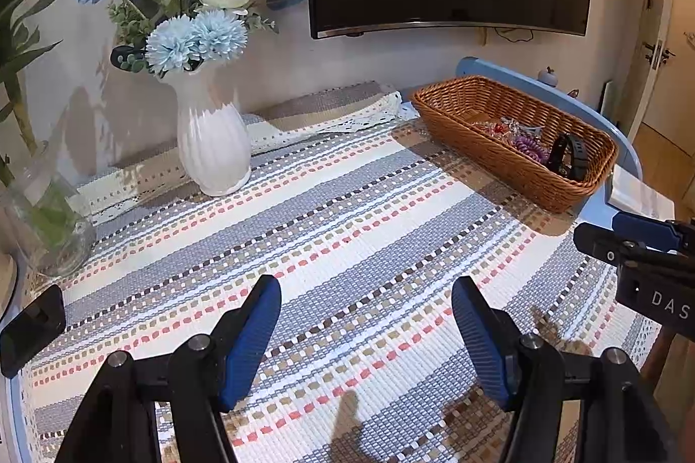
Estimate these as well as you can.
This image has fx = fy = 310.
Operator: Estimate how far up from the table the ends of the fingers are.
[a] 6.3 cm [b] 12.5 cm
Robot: [b]
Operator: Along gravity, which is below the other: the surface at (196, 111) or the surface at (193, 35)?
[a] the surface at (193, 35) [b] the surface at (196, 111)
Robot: [b]
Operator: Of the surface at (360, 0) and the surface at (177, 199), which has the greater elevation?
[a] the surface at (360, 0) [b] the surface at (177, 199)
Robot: [a]
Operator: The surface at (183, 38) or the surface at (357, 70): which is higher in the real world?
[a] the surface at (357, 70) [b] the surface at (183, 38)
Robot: [b]
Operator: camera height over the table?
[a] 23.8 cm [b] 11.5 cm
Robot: [a]
